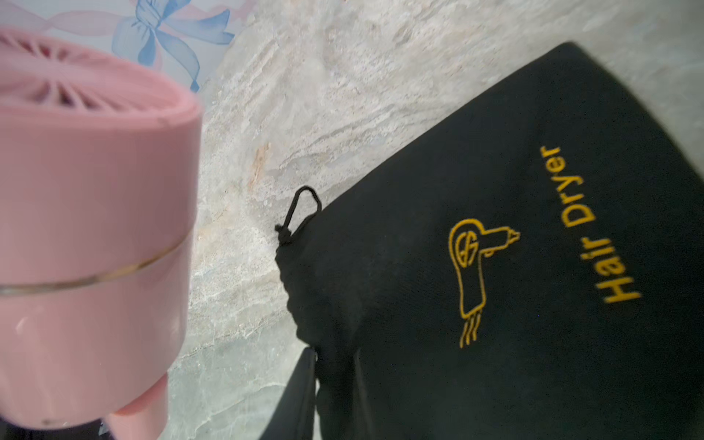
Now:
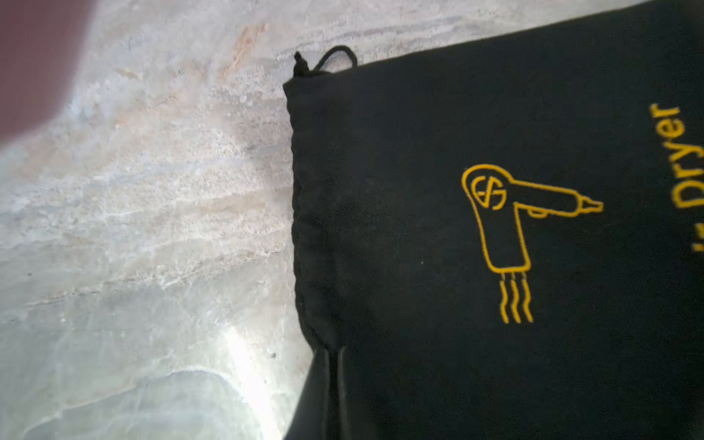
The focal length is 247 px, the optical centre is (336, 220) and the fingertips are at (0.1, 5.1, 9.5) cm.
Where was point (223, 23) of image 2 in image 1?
[243, 149]
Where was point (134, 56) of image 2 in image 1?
[198, 187]
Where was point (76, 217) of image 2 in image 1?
[191, 301]
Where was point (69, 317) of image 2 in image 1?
[202, 362]
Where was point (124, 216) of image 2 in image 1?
[215, 296]
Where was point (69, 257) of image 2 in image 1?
[193, 326]
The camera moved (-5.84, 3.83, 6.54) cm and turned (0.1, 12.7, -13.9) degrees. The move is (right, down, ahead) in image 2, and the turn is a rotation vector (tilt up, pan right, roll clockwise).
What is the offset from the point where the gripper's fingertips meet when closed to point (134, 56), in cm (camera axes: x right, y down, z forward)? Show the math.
Same point in image 1: (198, 187)
Lens distortion: small, but non-square pixels can throw off triangulation
Depth by eye ≈ 19.8 cm
Right of the camera ≈ -16.3 cm
Down from the camera ≈ -12.3 cm
Offset = (right, down, depth) - fingertips = (-16.3, -12.3, 19.8) - (0.1, 5.1, 9.5) = (-16.4, -17.4, 10.3) cm
Between the fingers? no
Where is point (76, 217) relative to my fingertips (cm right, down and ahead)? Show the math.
Same point in image 1: (191, 301)
Lens distortion: small, but non-square pixels can throw off triangulation
Depth by eye ≈ 16.2 cm
Right of the camera = (x - centre x) × depth / focal length = (76 - 336) × 16.2 / 247 = -17.1 cm
Down from the camera = (y - centre y) × depth / focal length = (217 - 220) × 16.2 / 247 = -0.2 cm
Offset = (right, down, depth) - fingertips = (-17.1, -0.2, 16.2) - (0.1, 5.1, 9.5) = (-17.2, -5.3, 6.7) cm
Between the fingers? no
